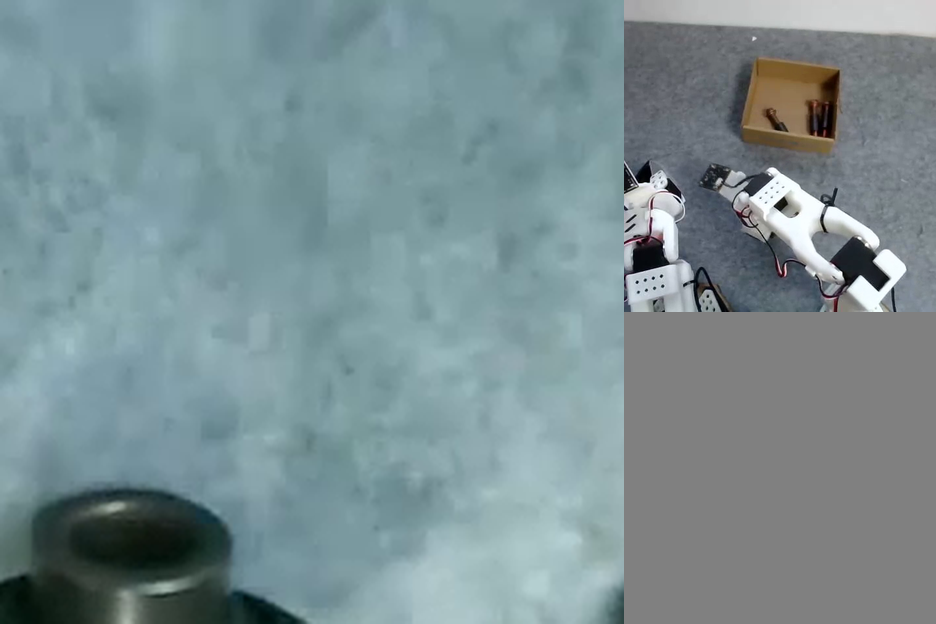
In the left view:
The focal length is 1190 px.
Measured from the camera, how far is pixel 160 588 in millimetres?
99

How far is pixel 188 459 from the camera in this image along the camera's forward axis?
111 mm

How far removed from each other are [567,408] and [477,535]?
1.5 centimetres

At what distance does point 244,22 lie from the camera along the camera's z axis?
97 millimetres

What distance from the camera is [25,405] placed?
0.353ft

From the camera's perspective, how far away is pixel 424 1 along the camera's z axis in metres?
0.097

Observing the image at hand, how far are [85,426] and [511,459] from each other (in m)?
0.040

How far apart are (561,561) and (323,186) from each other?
0.045m

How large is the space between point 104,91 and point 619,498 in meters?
0.061

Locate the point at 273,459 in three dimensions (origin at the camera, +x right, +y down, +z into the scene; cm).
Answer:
(-0.4, 1.4, 11.1)

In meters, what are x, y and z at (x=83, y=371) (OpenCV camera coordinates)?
(-0.021, 0.005, 0.107)

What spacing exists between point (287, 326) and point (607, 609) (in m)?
0.044

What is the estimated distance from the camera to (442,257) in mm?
105

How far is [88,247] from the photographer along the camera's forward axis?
103mm

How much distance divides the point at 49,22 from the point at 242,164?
19mm

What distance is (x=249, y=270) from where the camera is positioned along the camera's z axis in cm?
10.4

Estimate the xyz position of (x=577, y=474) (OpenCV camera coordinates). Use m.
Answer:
(0.025, 0.015, 0.114)

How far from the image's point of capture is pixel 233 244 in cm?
10.3
